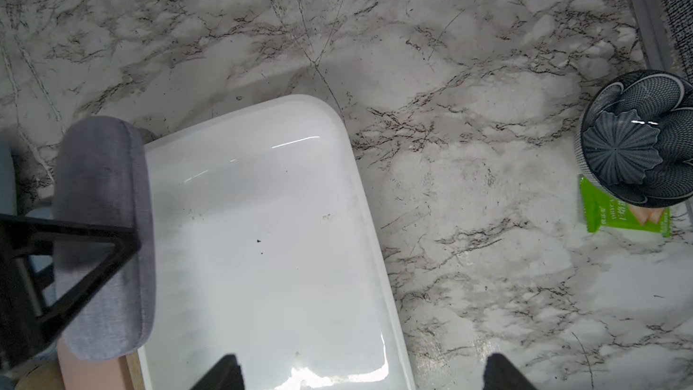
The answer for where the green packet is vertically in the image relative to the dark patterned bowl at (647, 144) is down.
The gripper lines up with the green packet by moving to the right.
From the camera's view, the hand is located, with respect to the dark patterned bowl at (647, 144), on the left.
